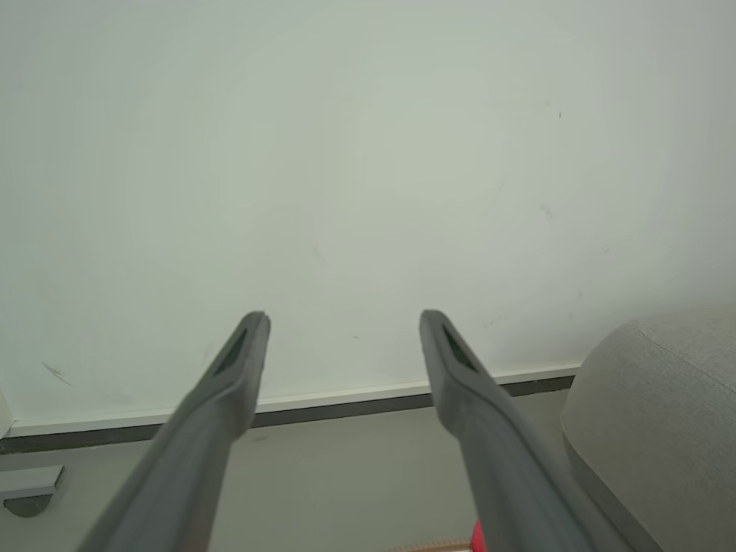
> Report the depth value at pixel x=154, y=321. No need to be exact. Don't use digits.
Sixty-one centimetres
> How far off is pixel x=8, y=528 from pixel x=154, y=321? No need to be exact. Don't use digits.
Forty centimetres
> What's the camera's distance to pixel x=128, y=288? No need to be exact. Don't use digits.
Fifty-eight centimetres
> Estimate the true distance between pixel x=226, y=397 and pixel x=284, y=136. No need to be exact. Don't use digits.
Fifty-four centimetres
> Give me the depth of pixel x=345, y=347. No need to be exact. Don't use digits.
Seventy-three centimetres
